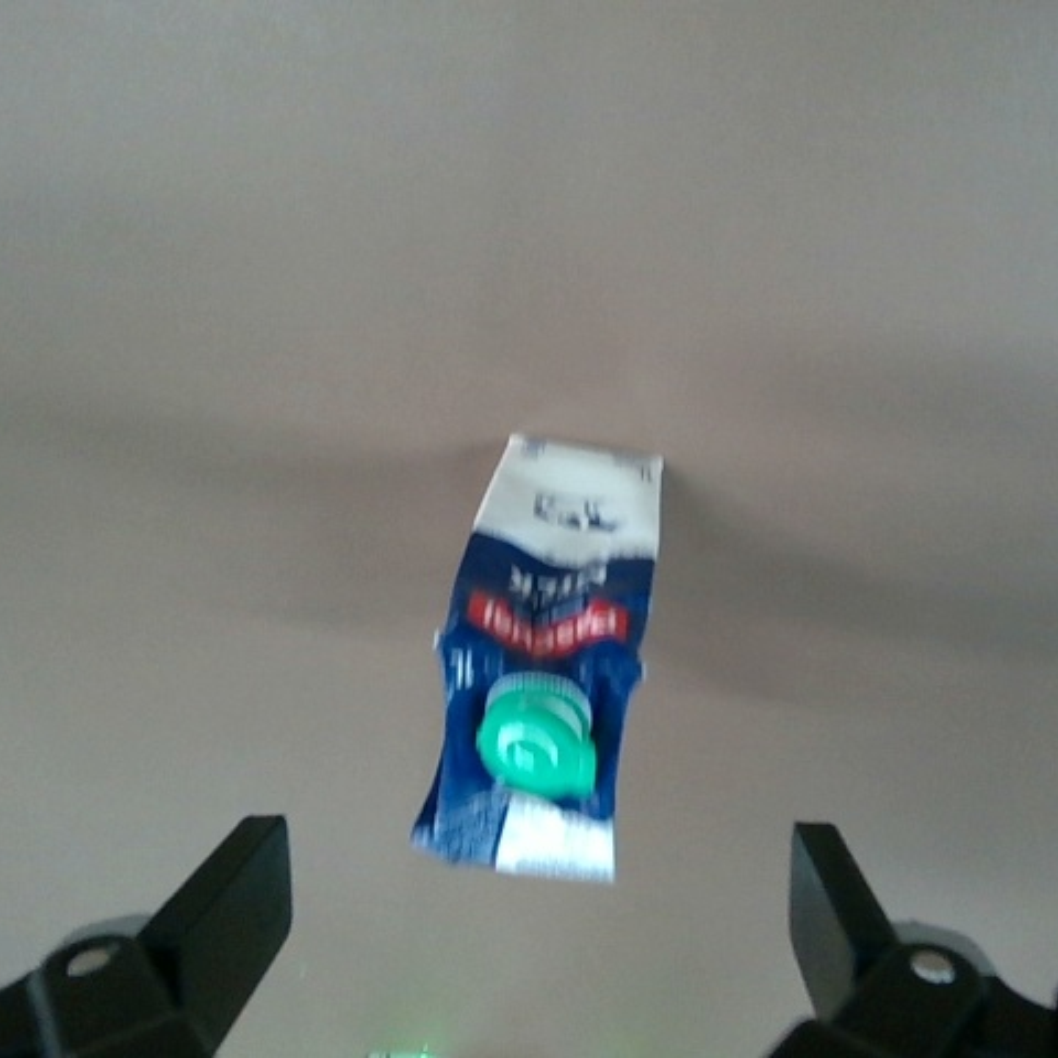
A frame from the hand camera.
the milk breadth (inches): 2.3
